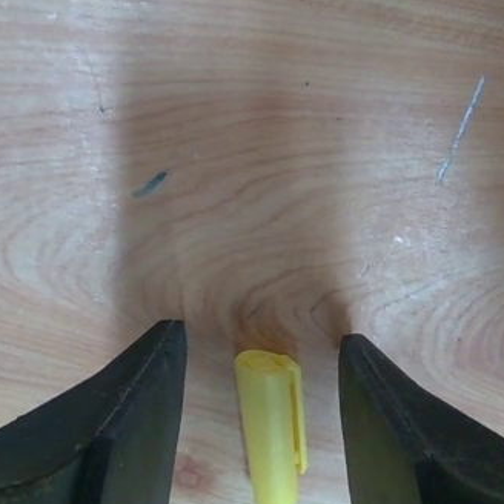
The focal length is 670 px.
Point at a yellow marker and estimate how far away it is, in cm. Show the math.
Position in the image: (271, 397)
Endpoints: (243, 434), (302, 429)
Size in the image = sqrt((302 - 243)**2 + (434 - 429)**2) = 59 px
Actual size ~ 1.4 cm
Depth = focal length * actual size / size in the image = 670 * 1.4 / 59 = 15.9 cm
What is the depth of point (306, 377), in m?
0.16
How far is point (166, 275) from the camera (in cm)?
14.5
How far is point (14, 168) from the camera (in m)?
0.14
